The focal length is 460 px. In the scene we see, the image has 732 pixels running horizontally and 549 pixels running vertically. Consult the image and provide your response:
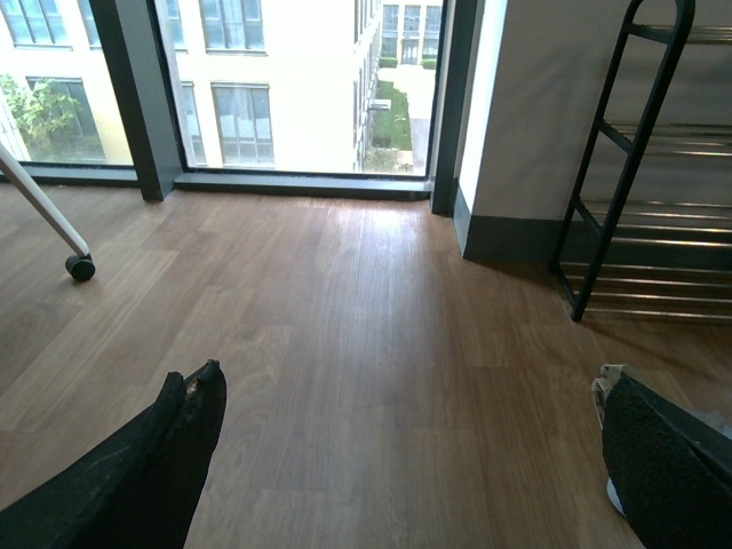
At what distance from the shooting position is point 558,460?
2.124ft

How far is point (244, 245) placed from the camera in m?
1.162

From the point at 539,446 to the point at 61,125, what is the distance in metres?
1.696

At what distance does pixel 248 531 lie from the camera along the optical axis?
0.560 m

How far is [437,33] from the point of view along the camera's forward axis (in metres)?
1.272

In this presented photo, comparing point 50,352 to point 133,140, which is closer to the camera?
point 50,352

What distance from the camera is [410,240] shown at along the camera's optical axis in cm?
120.6

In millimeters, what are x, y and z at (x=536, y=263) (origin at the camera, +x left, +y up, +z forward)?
(-418, 43, 1111)

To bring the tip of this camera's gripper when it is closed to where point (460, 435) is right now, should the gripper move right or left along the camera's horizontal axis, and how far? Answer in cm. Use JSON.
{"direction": "right", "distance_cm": 13.3}

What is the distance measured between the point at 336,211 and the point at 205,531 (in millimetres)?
960

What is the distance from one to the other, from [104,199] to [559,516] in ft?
4.696

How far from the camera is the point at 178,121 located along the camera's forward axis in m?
1.430

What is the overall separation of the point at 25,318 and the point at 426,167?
1142mm

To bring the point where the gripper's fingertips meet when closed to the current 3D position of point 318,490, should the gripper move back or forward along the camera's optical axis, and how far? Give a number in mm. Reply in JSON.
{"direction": "forward", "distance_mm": 507}

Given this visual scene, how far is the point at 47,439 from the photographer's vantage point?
0.664m

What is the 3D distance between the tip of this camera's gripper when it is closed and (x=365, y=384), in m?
0.675

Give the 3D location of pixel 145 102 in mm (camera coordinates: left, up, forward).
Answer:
(628, 512, 1296)

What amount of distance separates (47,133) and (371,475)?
159.5 centimetres

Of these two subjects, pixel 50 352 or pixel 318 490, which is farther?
pixel 50 352

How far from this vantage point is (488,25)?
941mm

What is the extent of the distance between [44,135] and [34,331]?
0.999m

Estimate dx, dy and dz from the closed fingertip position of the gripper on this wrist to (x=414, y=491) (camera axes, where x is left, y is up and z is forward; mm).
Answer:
(-57, -260, 508)

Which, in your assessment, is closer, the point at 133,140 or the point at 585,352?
the point at 585,352

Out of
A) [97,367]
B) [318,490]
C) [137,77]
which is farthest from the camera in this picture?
[137,77]

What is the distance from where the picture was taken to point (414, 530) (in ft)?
1.862

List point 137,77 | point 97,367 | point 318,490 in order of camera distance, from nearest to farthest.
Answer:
point 318,490
point 97,367
point 137,77

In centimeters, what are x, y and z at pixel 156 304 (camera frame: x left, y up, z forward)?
(43.1, -4.9, 93.7)
